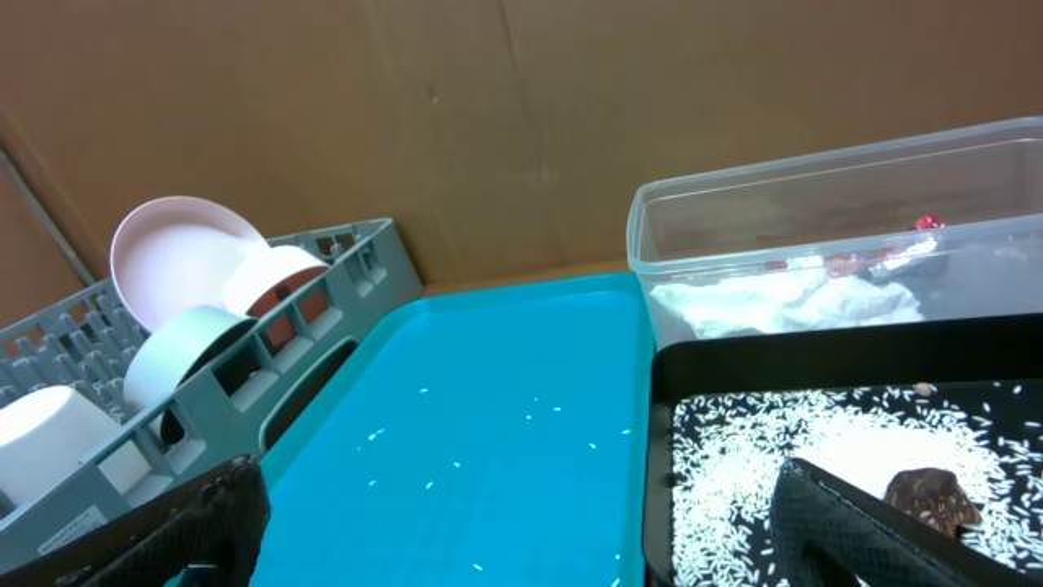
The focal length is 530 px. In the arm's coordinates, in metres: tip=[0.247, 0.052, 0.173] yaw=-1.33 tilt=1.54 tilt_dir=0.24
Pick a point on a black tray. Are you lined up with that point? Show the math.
Black tray: pixel (983, 349)
Where the gripper would land if lowered straight down: below the image
Gap right in the image ~ 0.245 m
Gap up in the image ~ 0.196 m
Image right, in the arm's axes = (cos(yaw), sin(yaw)) = (cos(-1.33), sin(-1.33)) = (0.238, -0.971)
Image up, in the arm's axes = (-sin(yaw), cos(yaw)) = (0.971, 0.238)
Move = gap right * image right + gap up * image up = 0.245 * (0.238, -0.971) + 0.196 * (0.971, 0.238) = (0.249, -0.191) m
Target = tip + move = (0.247, 0.052) + (0.249, -0.191) = (0.496, -0.139) m
Distance to move = sqrt(0.249**2 + (-0.191)**2) = 0.314 m
Lined up (within 0.02 m)? 0.314 >= 0.02, so no
